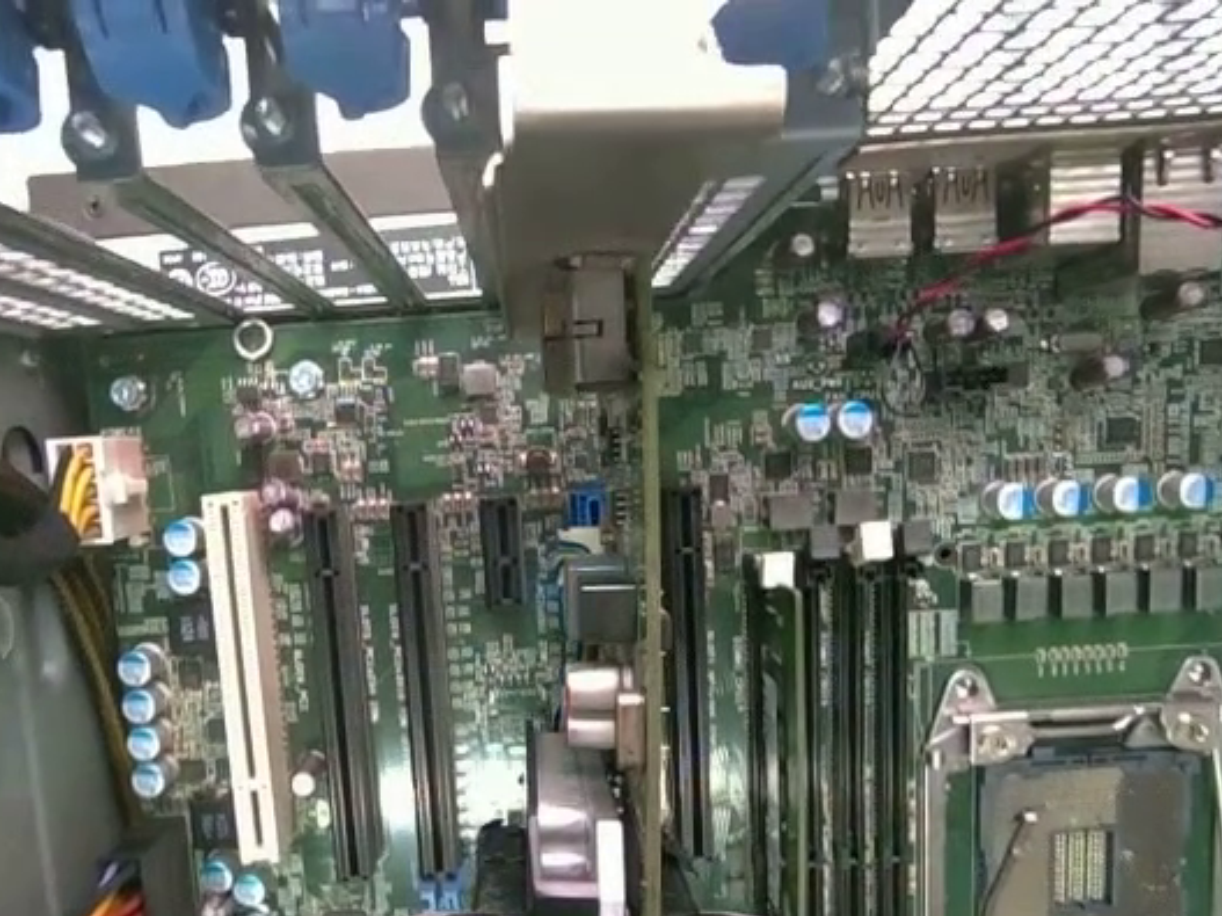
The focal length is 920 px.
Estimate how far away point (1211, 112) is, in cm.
16.3
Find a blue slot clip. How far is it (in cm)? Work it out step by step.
Position in the image: (154, 56)
Opposite edges: (91, 64), (228, 64)
Span in pixels = 228 − 91 = 137 px
Physical span ≈ 1.3 cm
Distance from the camera = focal length × physical span ÷ span in pixels = 920 × 1.3 ÷ 137 = 8.7 cm
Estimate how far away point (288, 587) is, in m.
0.215
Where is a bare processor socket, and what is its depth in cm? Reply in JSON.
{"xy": [1079, 847], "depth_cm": 22.1}
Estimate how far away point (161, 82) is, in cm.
9.1
